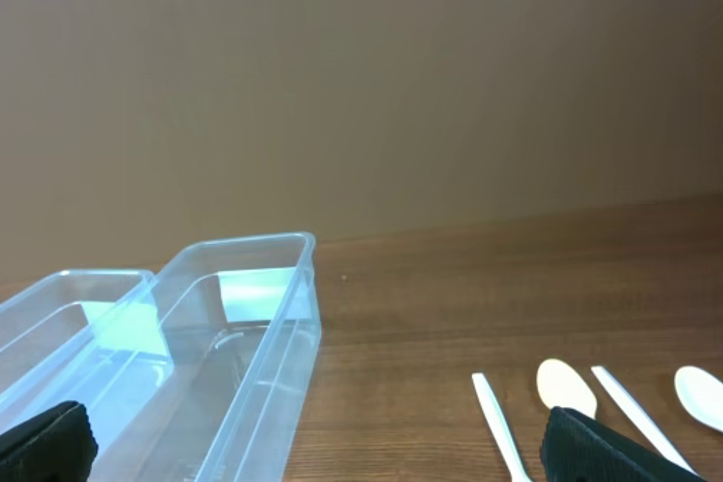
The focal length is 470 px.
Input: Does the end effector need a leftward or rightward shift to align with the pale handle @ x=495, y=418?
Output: Going by the photo, right.
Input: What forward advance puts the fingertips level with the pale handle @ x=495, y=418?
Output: 0.173m.
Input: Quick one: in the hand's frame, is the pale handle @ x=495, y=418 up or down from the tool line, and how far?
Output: It's 0.162m down.
